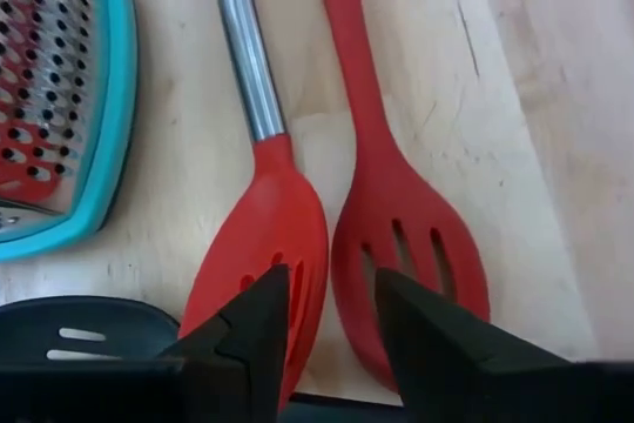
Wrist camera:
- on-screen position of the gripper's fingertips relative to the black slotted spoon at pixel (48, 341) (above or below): Above.
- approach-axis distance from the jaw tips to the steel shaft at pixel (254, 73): 7.7 cm.
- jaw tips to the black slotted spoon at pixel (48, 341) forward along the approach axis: 3.6 cm.
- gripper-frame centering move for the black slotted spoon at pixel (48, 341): 11.7 cm left and 5.0 cm down.
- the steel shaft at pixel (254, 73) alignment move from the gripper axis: 2.9 cm left and 5.7 cm up.
